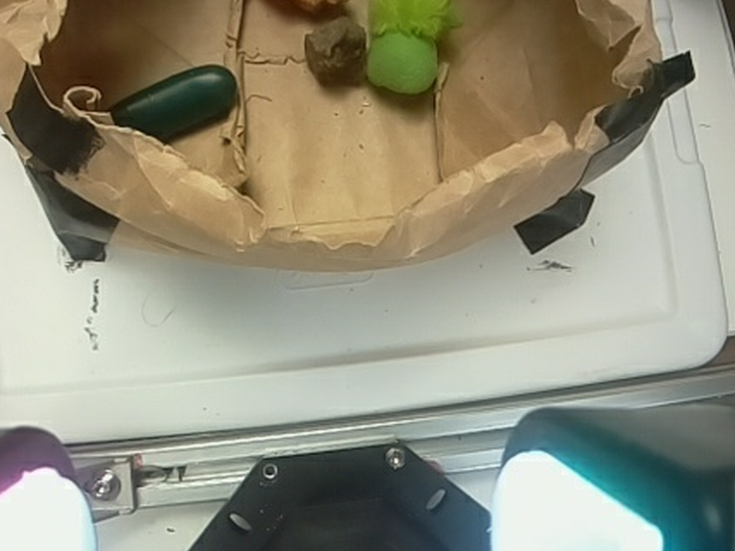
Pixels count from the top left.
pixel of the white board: x=317, y=333
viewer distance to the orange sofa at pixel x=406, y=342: not in the image
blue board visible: no
